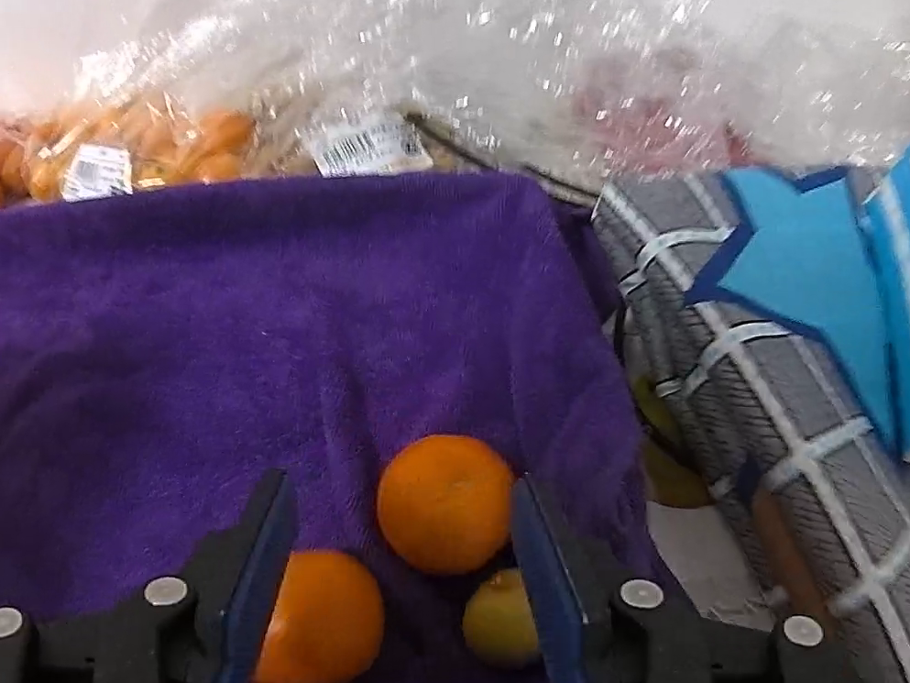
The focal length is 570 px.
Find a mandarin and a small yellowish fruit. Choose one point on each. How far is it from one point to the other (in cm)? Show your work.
Mandarin: at (446, 504), depth: about 14.7 cm
Small yellowish fruit: at (501, 618), depth: about 13.1 cm
Difference in the image plane: about 3.0 cm
Depth difference = 14.7 - 13.1 = 1.6 cm
Total distance = sqrt(difference in the image plane^2 + depth difference^2) = sqrt(3.0^2 + 1.6^2) = 3.4 cm
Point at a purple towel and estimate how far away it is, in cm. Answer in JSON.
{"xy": [246, 305], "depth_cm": 23.5}
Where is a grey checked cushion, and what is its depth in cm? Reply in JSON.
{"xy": [850, 452], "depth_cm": 13.1}
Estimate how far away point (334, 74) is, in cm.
27.9
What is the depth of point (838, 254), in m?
0.193
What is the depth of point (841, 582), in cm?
10.8
